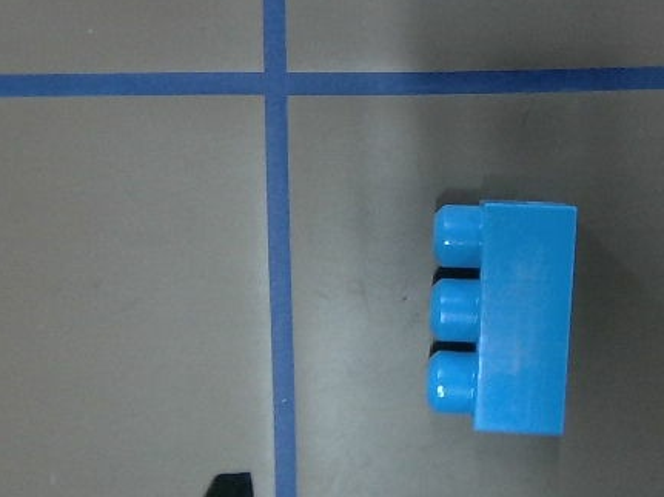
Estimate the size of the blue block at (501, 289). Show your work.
True size ≈ 9.5 cm
Opposite edges: (494, 431), (506, 202)
Size in pixels = sqrt((506 - 494)^2 + (431 - 202)^2) = 229 px
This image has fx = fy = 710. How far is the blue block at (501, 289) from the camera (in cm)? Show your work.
Distance from the camera = focal length * true size / size in pixels = 710 * 9.5 / 229 = 29.5 cm
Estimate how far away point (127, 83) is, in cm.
31.5
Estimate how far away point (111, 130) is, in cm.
31.7
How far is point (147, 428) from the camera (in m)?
0.330
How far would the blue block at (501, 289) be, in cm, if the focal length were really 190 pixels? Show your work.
Distance from the camera = focal length * true size / size in pixels = 190 * 9.5 / 229 = 7.9 cm
